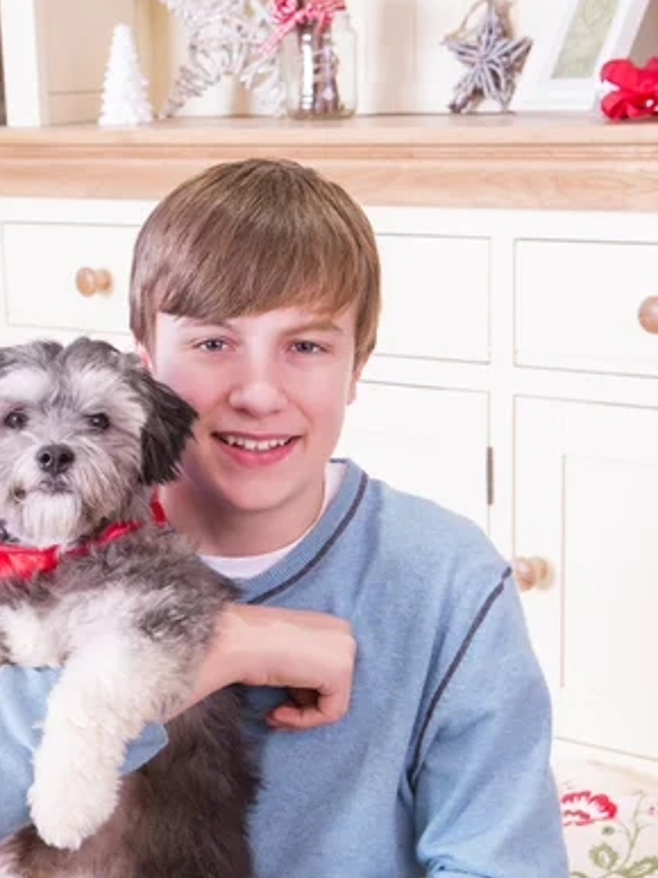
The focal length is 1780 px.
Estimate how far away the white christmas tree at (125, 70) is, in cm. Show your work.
Edge pixels: (124, 23), (123, 129)
True size ≈ 20.4 cm
Size in the image = sqrt((124 - 123)^2 + (129 - 23)^2) = 106 px
Depth = focal length * true size / size in the image = 1780 * 20.4 / 106 = 342.6 cm
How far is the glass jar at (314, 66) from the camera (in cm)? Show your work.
Edge pixels: (338, 13), (338, 119)
True size ≈ 19.7 cm
Size in the image = 119 - 13 = 106 px
Depth = focal length * true size / size in the image = 1780 * 19.7 / 106 = 330.8 cm
